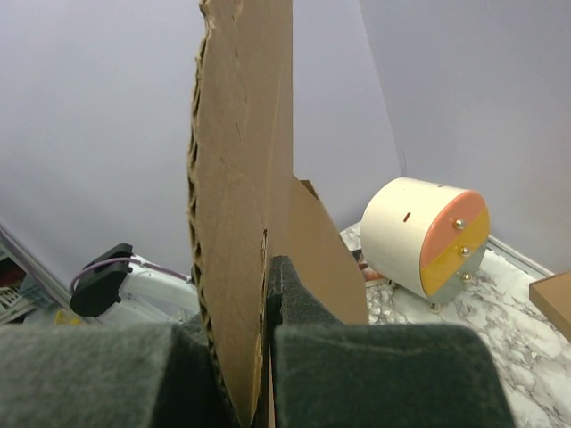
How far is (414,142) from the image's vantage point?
1.006m

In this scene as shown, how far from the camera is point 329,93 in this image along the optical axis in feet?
3.168

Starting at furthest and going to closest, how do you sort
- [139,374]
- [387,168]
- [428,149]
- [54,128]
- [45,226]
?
[387,168] > [428,149] > [45,226] > [54,128] > [139,374]

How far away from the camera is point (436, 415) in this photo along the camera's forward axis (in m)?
0.029

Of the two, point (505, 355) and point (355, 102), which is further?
point (355, 102)

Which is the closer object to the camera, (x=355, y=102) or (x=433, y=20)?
(x=433, y=20)

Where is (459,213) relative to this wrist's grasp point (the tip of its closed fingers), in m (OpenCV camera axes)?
(0.340, -0.022, 0.528)

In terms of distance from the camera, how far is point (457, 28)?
67.7 centimetres

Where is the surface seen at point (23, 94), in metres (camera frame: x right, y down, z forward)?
(-0.556, -0.257, 0.733)

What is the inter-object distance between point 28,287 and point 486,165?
2.225m

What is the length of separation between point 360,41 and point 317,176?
1.273 ft

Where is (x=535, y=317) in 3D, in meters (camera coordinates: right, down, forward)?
(0.496, 0.204, 0.693)

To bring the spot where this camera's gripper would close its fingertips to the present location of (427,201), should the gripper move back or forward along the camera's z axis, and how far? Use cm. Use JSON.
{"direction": "forward", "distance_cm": 54.9}

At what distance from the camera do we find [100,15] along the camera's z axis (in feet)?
2.365

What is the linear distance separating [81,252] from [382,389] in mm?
1049

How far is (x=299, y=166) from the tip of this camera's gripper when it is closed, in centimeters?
89.4

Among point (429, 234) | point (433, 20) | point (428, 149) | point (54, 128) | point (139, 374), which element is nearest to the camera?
point (139, 374)

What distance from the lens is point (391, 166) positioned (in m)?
1.140

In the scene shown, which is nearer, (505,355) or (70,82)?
(505,355)

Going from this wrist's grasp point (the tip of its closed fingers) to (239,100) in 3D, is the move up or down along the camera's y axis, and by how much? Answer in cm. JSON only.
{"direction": "up", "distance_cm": 4.9}

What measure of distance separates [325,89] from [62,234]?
784 mm

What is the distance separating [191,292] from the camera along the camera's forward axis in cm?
69.2

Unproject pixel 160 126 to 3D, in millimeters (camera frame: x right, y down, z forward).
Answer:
(-309, -218, 852)

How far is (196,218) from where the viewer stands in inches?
2.77

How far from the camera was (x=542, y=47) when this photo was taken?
1.814 feet

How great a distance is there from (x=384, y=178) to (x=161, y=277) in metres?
0.775

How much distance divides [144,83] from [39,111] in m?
0.229
